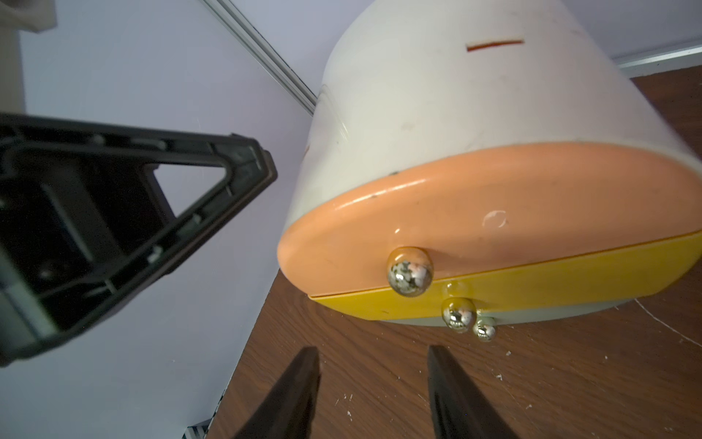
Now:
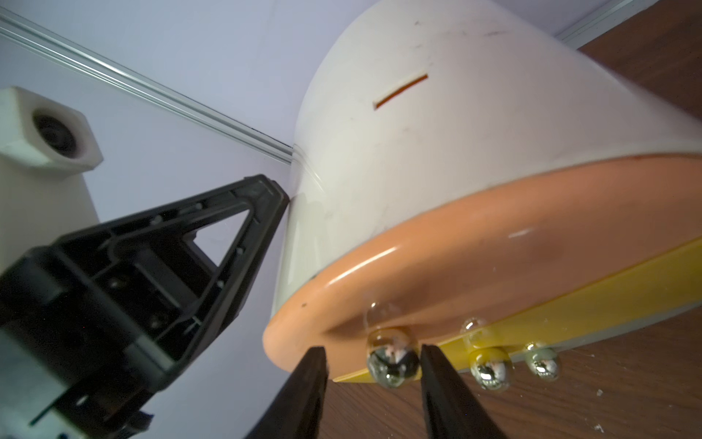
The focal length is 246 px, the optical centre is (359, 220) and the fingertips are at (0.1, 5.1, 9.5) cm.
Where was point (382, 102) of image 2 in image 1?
[475, 48]
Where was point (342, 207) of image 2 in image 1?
[427, 122]
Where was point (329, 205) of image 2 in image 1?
[408, 118]
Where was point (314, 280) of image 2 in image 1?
[395, 176]
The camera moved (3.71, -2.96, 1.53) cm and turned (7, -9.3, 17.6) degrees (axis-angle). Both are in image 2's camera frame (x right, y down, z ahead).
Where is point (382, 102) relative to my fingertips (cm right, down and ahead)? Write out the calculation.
Match in image 1: (475, 48)
Lens distortion: small
With the camera's turn undone = (475, 48) rotated by (-7, 9.3, -17.6) degrees = (460, 47)
Parallax in x = 460 - 382 = 78 px
Pixels from centre = 460 - 359 = 101 px
Depth = (focal length * move right - pixels from centre * move ahead) / parallax = (246 * 3.71 - 101 * 1.53) / 78 = (912.66 - 154.53) / 78 = 758.13 / 78 = 9.7 cm
Right of the camera ≈ 0.9 cm
Down from the camera ≈ -4.4 cm
From the fingertips = (right, down, depth) - fingertips = (0.9, -4.4, 9.7) - (0.1, 5.1, 9.5) = (0.8, -9.5, 0.2) cm
Is that point where the fingertips would close? no
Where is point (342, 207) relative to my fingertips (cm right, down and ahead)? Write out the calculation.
Match in image 1: (427, 122)
Lens distortion: small
With the camera's turn undone = (427, 122) rotated by (-7, 9.3, -17.6) degrees = (438, 129)
Parallax in x = 438 - 342 = 96 px
Pixels from centre = 438 - 359 = 79 px
Depth = (focal length * move right - pixels from centre * move ahead) / parallax = (246 * 3.71 - 79 * 1.53) / 96 = (912.66 - 120.87) / 96 = 791.79 / 96 = 8.2 cm
Right of the camera = (x - centre x) * depth / focal length = (342 - 359) * 8.2 / 246 = -0.6 cm
Down from the camera = (y - centre y) * depth / focal length = (207 - 220) * 8.2 / 246 = -0.4 cm
From the fingertips = (right, down, depth) - fingertips = (-0.6, -0.4, 8.2) - (0.1, 5.1, 9.5) = (-0.7, -5.5, -1.3) cm
Is that point where the fingertips would close? no
